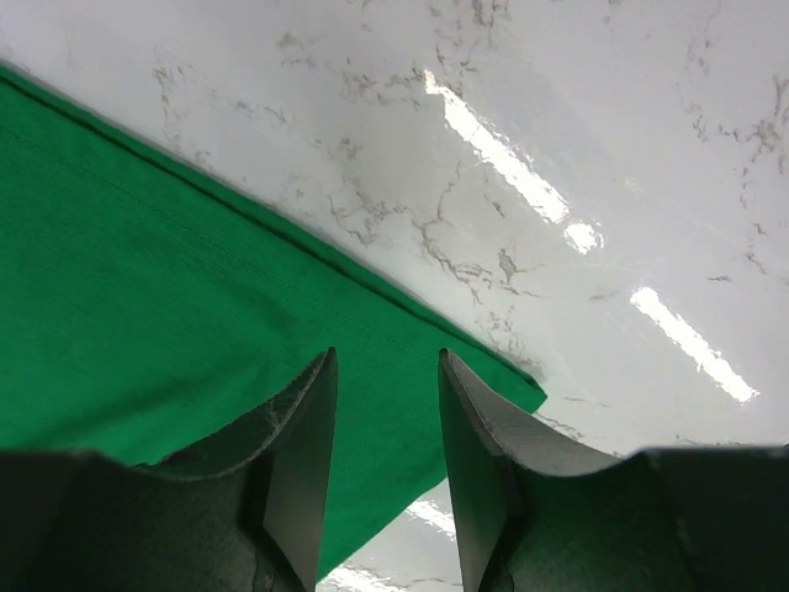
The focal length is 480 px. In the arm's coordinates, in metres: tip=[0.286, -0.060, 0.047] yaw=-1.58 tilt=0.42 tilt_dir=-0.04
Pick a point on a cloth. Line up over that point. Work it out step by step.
Cloth: at (165, 302)
Going straight down, the gripper lands at: (385, 311)
Offset right in the image: about -0.080 m
Offset up in the image: about 0.005 m
Image right, in the arm's axes = (cos(yaw), sin(yaw)) = (cos(-1.58), sin(-1.58)) = (-0.009, -1.000)
Image up, in the arm's axes = (-sin(yaw), cos(yaw)) = (1.000, -0.009)
Move = offset right * image right + offset up * image up = -0.080 * (-0.009, -1.000) + 0.005 * (1.000, -0.009) = (0.006, 0.080) m
Goal = tip + move = (0.286, -0.060) + (0.006, 0.080) = (0.292, 0.020) m
Distance to move = sqrt(0.006^2 + 0.080^2) = 0.080 m
Lined up already (within 0.02 m)? 0.080 >= 0.02, so no
